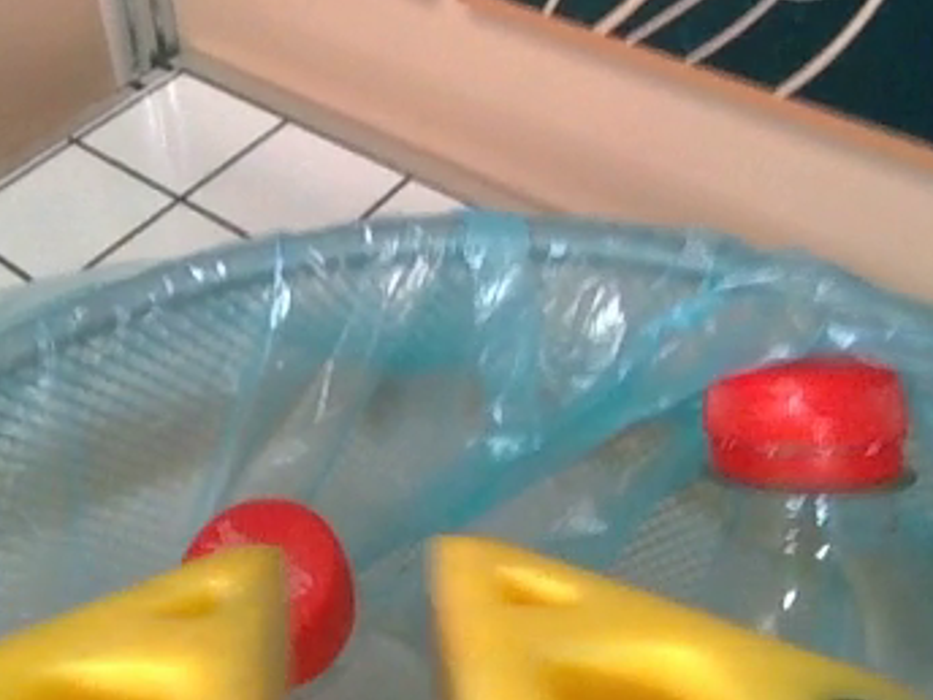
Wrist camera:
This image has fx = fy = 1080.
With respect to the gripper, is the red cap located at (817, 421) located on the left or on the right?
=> Right.
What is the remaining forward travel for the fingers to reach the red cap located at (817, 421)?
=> 6.7 cm.
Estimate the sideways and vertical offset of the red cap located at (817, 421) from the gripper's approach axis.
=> Right: 7.4 cm, down: 3.3 cm.
